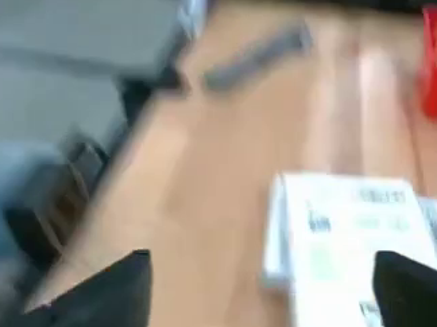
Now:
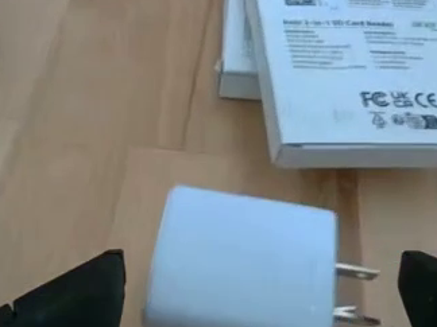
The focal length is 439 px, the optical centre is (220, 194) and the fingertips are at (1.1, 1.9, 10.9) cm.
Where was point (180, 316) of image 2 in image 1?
out of view
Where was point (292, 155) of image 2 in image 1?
out of view
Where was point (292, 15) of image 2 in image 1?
[314, 239]
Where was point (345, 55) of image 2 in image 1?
[350, 271]
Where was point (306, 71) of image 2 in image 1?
[321, 283]
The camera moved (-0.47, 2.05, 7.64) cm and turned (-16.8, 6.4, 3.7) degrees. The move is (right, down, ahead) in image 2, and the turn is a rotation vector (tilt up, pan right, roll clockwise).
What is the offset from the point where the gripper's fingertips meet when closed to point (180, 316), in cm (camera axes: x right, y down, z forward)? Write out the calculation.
In image 1: out of view, so can't triangulate
Depth by eye ≈ 11.4 cm
Right of the camera = (x − centre x) × depth / focal length = (180 − 220) × 11.4 / 439 = -1.0 cm
Down from the camera = (y − centre y) × depth / focal length = (316 − 194) × 11.4 / 439 = 3.2 cm
Offset = (right, down, depth) − fingertips = (-1.0, 3.2, 11.4) − (1.1, 1.9, 10.9) = (-2.1, 1.3, 0.5) cm
Would the fingertips close on that exact spot? maybe
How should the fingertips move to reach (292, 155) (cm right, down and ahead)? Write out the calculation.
In image 1: out of view, so can't triangulate
Depth by eye ≈ 15.0 cm
Right of the camera = (x − centre x) × depth / focal length = (292 − 220) × 15.0 / 439 = 2.5 cm
Down from the camera = (y − centre y) × depth / focal length = (155 − 194) × 15.0 / 439 = -1.3 cm
Offset = (right, down, depth) − fingertips = (2.5, -1.3, 15.0) − (1.1, 1.9, 10.9) = (1.4, -3.2, 4.1) cm
Would the fingertips close on that exact spot? no
